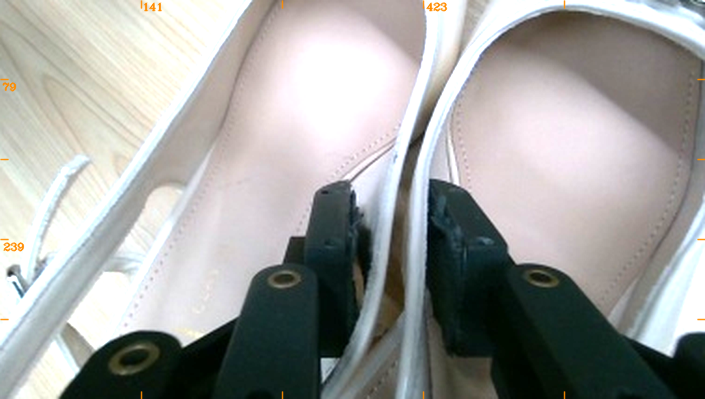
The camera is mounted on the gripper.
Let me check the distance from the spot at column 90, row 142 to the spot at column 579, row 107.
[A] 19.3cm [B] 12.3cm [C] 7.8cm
[A]

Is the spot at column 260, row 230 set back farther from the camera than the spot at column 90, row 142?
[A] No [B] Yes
[A]

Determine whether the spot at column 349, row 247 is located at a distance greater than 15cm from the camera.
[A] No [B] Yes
[A]

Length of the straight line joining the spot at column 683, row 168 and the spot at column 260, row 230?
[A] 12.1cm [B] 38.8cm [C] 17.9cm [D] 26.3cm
[A]

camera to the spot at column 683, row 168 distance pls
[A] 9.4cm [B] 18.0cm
[A]

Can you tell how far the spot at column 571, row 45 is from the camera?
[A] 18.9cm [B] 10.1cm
[B]

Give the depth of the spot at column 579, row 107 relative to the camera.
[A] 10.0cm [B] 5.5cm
[A]

